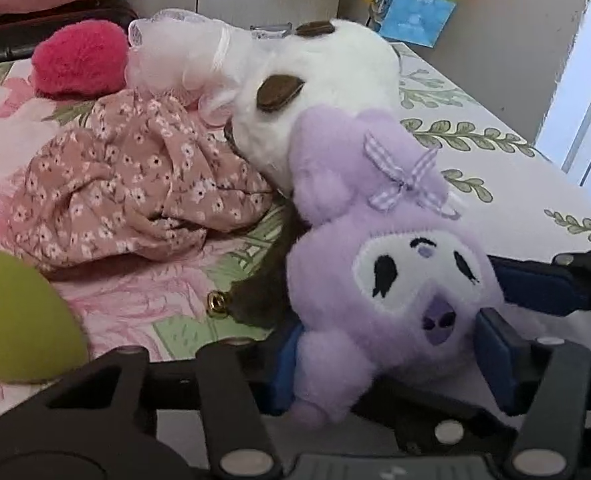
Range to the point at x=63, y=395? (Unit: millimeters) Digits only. 84
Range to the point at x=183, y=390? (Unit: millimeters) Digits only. 97
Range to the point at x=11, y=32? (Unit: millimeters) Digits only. 668
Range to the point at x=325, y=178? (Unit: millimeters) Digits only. 157
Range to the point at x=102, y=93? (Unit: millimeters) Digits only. 277
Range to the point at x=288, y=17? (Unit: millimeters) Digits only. 1068
